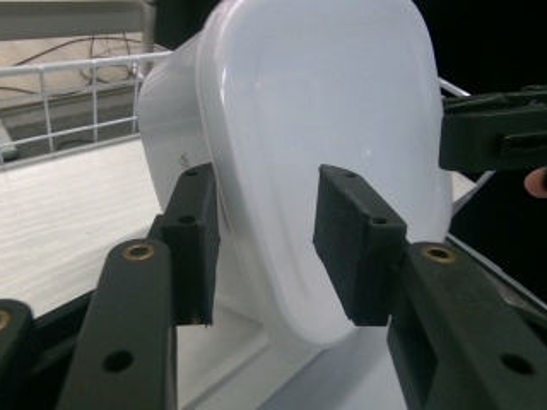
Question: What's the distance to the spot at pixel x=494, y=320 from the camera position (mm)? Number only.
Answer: 63

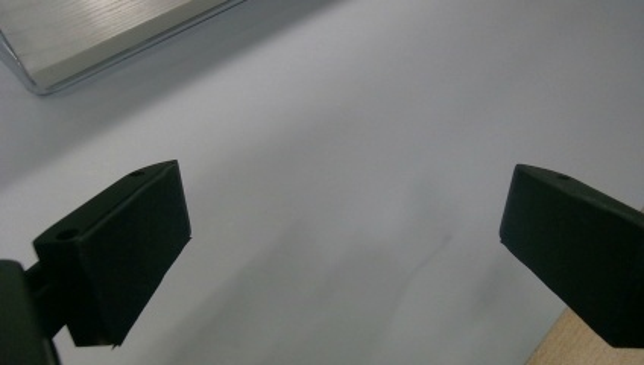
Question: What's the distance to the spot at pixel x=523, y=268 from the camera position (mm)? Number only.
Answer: 127

